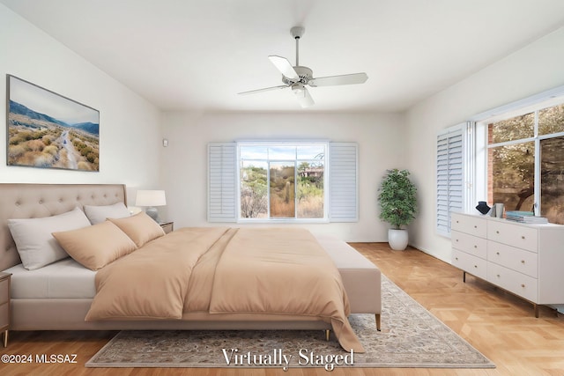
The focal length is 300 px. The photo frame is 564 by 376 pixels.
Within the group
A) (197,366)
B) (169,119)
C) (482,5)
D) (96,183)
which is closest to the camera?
(197,366)

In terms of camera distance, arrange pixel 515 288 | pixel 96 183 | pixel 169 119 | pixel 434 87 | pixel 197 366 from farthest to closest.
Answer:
pixel 169 119 > pixel 434 87 > pixel 96 183 > pixel 515 288 > pixel 197 366

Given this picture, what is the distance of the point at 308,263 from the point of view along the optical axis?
2.25 metres

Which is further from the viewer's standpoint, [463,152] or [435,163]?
[435,163]

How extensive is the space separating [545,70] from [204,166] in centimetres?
513

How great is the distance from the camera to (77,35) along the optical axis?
2879 millimetres

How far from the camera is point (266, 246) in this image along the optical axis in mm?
2781

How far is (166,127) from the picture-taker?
5789 millimetres

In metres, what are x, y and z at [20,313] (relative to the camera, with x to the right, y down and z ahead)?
(-1.88, 0.91, 2.12)

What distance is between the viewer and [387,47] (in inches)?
123

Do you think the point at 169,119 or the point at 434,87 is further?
the point at 169,119

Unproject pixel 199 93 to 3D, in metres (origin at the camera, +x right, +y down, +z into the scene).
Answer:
(-1.29, -1.48, 4.63)

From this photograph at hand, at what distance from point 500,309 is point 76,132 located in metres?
4.72

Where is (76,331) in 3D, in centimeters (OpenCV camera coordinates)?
(-165, 115, 238)

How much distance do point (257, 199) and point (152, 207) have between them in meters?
1.98

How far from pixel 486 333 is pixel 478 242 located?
1291 millimetres

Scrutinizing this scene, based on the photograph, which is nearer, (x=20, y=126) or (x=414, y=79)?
(x=20, y=126)

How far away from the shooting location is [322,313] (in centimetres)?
205

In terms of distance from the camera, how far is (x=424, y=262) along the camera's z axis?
4539mm

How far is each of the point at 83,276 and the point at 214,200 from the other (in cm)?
368

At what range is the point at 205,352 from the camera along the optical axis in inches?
81.6

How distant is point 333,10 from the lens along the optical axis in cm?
246

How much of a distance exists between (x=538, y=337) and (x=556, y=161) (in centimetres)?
175
